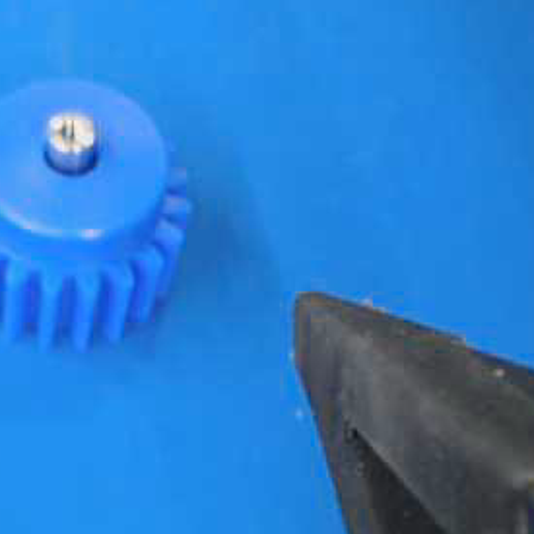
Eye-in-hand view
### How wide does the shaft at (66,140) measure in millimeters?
A grasp on the shaft at (66,140) requires a jaw opening of about 13 millimetres.

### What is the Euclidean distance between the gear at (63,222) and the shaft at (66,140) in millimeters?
distance from the gear at (63,222) to the shaft at (66,140) is roughly 22 millimetres

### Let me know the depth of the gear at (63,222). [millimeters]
Seen from the camera, the gear at (63,222) lies at a depth of 299 millimetres.

